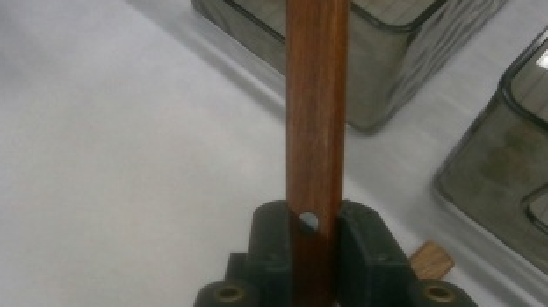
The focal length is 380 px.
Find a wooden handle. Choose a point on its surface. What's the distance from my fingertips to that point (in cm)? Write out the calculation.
Where the fingertips would meet: at (308, 227), depth ~ 11.2 cm
Wooden handle: at (313, 83), depth ~ 7.9 cm
Ahead = object depth - fingertip depth = 7.9 - 11.2 = -3.3 cm
Right of the fingertips ~ -0.2 cm
Down from the fingertips ~ -3.2 cm
Straight-line distance = sqrt(ahead**2 + right**2 + down**2) = sqrt((-3.3)**2 + (-0.2)**2 + (-3.2)**2) = 4.6 cm
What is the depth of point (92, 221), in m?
0.20
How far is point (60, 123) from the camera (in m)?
0.22
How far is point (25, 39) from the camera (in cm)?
24.8
